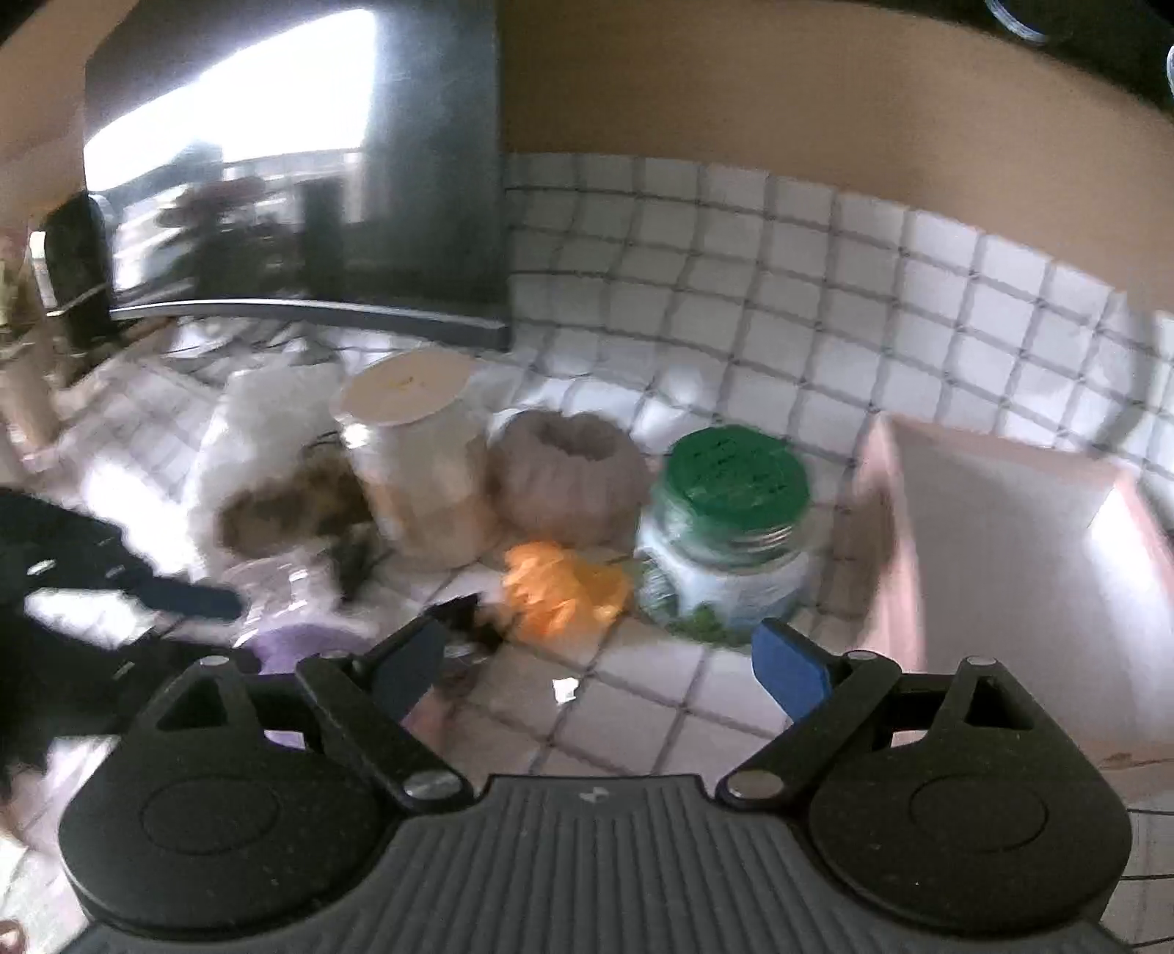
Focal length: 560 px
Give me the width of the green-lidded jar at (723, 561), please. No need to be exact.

Side to side, the width of the green-lidded jar at (723, 561) is about 3 inches.

